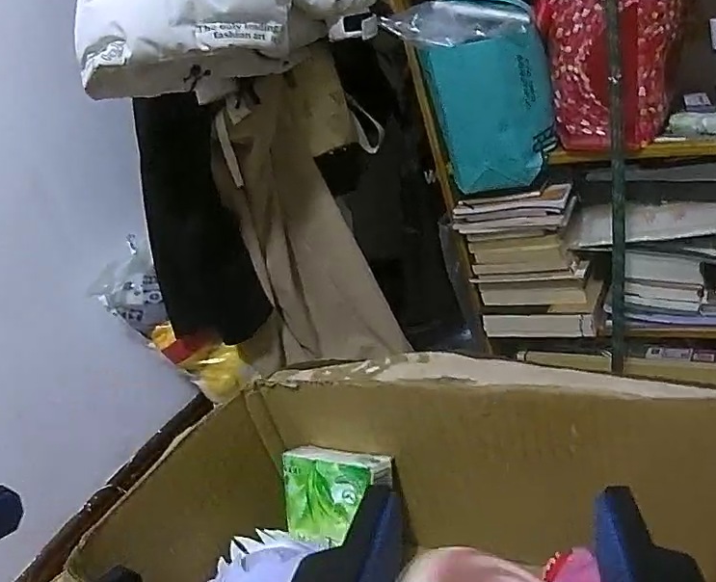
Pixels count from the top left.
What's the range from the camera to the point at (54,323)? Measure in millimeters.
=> ~1060 mm
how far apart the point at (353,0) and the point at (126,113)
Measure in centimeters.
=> ~56.5 cm
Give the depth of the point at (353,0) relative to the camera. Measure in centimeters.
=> ~81.8 cm
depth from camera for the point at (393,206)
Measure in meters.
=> ~1.124 m
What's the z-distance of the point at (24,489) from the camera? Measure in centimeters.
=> ~100.4 cm
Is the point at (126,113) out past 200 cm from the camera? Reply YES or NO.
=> NO
